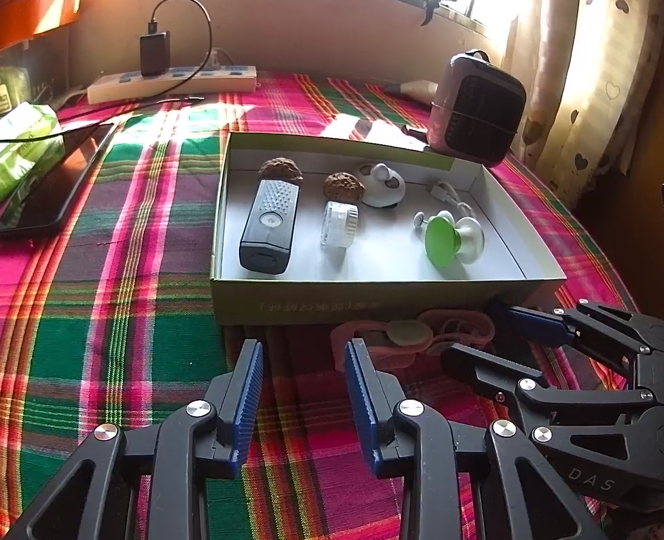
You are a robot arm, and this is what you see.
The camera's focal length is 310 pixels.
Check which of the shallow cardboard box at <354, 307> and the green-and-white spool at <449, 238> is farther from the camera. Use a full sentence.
Measured from the camera, the farther of the shallow cardboard box at <354, 307> and the green-and-white spool at <449, 238> is the green-and-white spool.
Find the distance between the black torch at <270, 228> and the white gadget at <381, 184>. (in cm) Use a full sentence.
In the real scene, the black torch at <270, 228> and the white gadget at <381, 184> are separated by 10.7 centimetres, point to point.
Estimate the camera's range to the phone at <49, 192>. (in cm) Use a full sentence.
The phone at <49, 192> has a depth from the camera of 17.0 centimetres.
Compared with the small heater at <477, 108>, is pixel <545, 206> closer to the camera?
No
